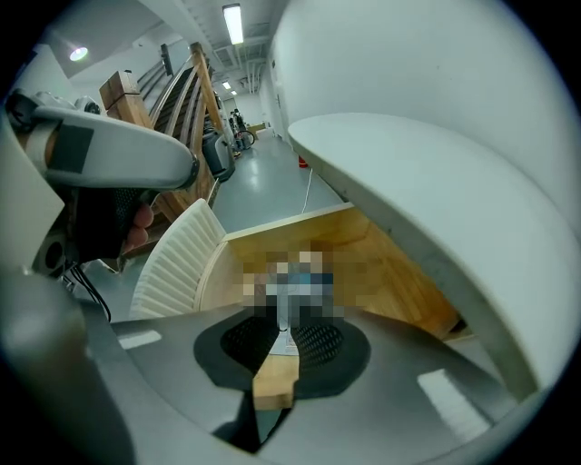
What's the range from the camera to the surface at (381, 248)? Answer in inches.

It's roughly 8.8 in from the lens.

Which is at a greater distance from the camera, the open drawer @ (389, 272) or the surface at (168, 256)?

I'd go with the open drawer @ (389, 272).

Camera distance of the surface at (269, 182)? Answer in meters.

It's roughly 1.665 m from the lens.

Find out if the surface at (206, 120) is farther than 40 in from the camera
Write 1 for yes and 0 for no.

1

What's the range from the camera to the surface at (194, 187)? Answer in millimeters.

1156 mm or so.

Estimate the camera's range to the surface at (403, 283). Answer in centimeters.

Approximately 17.9 cm.

